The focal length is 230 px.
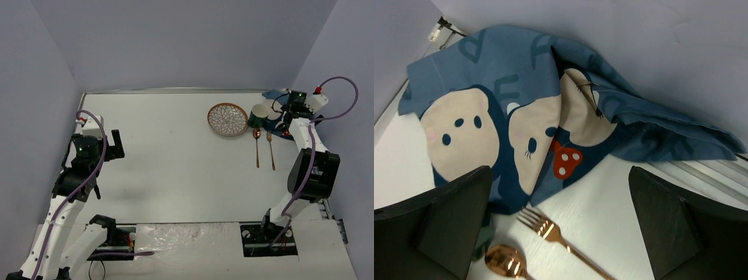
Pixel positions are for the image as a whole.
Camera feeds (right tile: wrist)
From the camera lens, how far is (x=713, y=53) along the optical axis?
0.586 feet

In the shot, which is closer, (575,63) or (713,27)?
(713,27)

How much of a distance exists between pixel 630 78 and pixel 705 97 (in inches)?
3.17

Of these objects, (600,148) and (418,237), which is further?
(600,148)

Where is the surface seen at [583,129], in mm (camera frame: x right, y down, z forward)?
(31, -12, 292)

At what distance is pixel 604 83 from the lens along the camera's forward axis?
0.933 ft

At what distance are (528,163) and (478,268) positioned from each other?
6.21 inches

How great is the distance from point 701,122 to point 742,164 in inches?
2.87

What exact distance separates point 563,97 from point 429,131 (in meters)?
0.217

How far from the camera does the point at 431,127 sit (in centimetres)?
34.8

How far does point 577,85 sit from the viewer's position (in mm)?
300

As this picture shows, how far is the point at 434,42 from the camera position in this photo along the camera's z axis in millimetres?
398

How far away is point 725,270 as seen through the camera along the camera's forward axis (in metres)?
0.063

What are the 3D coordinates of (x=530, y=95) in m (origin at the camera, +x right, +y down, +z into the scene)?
(-0.034, -0.051, 0.274)

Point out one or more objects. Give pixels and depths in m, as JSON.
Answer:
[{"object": "crumpled blue cloth", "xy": [520, 117], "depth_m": 0.285}, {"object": "fork", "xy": [549, 229], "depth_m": 0.293}]

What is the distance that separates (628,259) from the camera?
0.892 feet

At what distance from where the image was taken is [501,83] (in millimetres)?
303

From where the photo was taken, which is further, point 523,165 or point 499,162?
point 499,162
